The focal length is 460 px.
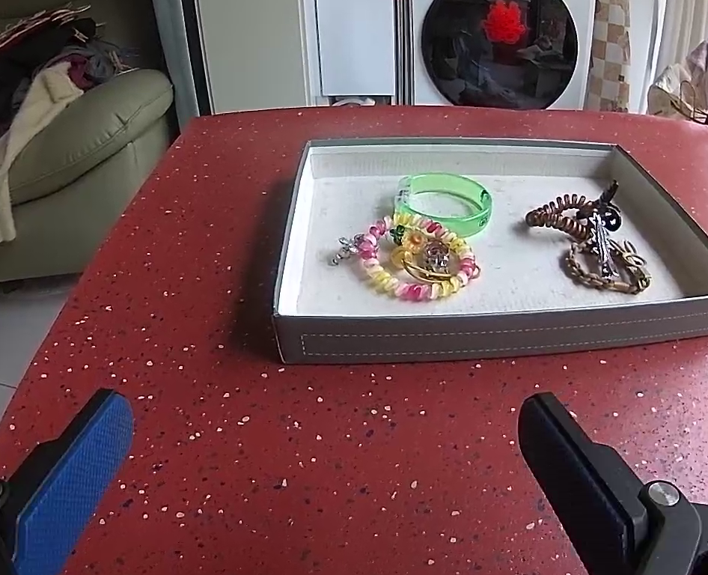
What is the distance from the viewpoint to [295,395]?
0.225 metres

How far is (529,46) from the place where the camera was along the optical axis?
1184 millimetres

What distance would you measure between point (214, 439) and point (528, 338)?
6.43 inches

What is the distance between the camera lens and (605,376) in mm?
222

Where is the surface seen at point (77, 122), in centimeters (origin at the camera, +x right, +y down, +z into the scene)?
(-58.1, -34.4, 80.2)

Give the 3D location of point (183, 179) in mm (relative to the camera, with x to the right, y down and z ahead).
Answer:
(-163, -103, 413)

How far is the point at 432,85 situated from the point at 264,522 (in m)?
1.356

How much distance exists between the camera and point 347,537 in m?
0.169

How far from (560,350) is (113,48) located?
4.324ft

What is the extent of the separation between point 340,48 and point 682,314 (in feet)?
4.312

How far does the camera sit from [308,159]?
368 millimetres

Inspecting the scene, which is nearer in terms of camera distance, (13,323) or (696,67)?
(696,67)

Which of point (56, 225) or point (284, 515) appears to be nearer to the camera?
point (284, 515)

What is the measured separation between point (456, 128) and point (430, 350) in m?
0.339

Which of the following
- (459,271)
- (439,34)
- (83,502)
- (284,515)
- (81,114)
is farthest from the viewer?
(439,34)

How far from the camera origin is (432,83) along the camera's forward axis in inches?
50.91

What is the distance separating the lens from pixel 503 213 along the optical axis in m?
0.339

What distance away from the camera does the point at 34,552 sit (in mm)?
56

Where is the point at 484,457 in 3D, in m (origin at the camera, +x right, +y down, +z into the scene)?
(0.060, 0.077, 0.194)

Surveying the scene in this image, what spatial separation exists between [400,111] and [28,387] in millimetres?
483

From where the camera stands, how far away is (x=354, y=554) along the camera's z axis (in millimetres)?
163

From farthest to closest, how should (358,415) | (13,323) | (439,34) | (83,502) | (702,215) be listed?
(439,34)
(13,323)
(702,215)
(358,415)
(83,502)

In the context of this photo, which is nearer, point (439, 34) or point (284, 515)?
point (284, 515)
